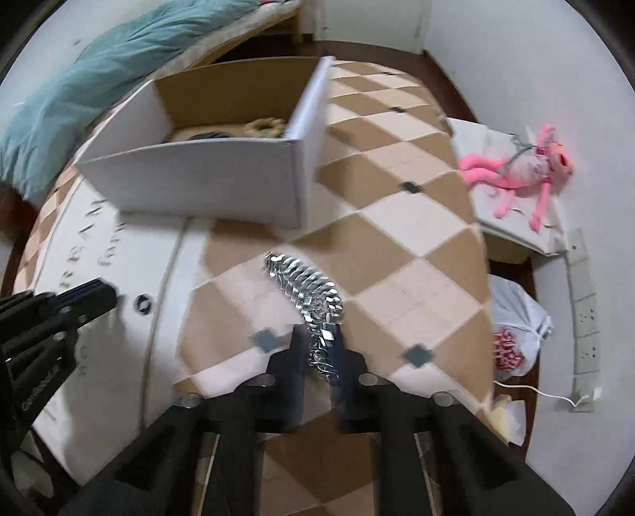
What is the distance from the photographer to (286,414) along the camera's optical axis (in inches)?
2.48

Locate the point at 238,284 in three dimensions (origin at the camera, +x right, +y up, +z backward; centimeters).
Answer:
(-4.6, -0.9, -14.2)

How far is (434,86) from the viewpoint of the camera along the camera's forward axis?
108.4cm

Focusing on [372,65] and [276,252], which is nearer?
[276,252]

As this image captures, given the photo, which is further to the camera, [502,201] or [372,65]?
[502,201]

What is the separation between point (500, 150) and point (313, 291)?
801 millimetres

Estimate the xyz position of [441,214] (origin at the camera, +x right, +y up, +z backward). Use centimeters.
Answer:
(9.1, 4.0, -15.7)

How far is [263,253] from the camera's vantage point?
0.15 metres

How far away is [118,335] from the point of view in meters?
0.13

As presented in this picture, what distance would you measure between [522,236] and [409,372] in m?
0.58

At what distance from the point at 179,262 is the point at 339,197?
0.12 meters

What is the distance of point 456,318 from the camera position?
4.96 inches

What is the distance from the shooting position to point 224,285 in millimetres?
141

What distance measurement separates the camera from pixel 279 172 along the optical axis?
108 mm

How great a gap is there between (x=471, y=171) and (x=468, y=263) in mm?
495

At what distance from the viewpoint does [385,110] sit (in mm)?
212

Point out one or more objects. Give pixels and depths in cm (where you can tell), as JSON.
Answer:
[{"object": "pink plush toy", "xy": [520, 174]}, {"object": "box", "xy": [206, 183], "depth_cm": 12.2}, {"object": "ring", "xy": [143, 304]}, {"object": "white bag", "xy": [516, 329], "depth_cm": 38.6}, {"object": "silver chain", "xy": [305, 282]}]

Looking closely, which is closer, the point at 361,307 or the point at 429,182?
the point at 361,307
